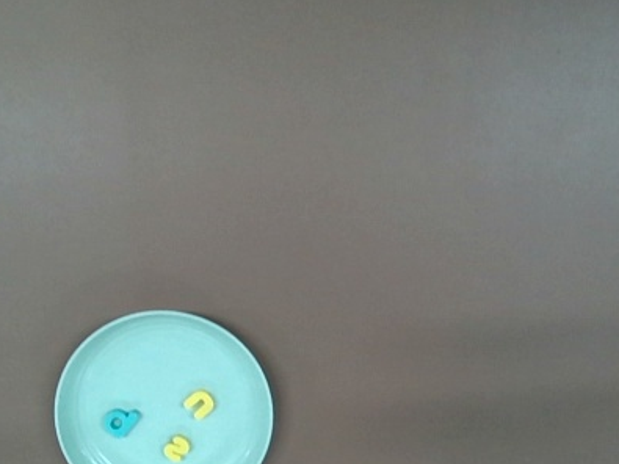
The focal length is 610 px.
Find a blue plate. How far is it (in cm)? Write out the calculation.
Pixel: (163, 409)
Opposite edges: (55, 413), (271, 413)
Span in the image = 271 − 55 = 216 px
Actual span ≈ 19.7 cm
Depth = focal length × actual span ÷ span in the image = 610 × 19.7 ÷ 216 = 55.6 cm
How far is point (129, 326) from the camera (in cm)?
55.0
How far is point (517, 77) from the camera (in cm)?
52.4
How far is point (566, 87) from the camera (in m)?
0.526
